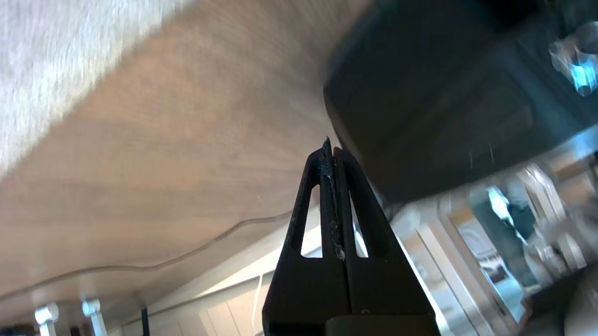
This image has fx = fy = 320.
The depth of the floor @ [159, 166] is 18.8 in.
The front-to-back separation from the surface at [82, 59] back to the surface at [68, 170] is 4.7 in.
Between the surface at [99, 56] and the surface at [92, 142], the greater distance from the camera belongs to the surface at [92, 142].
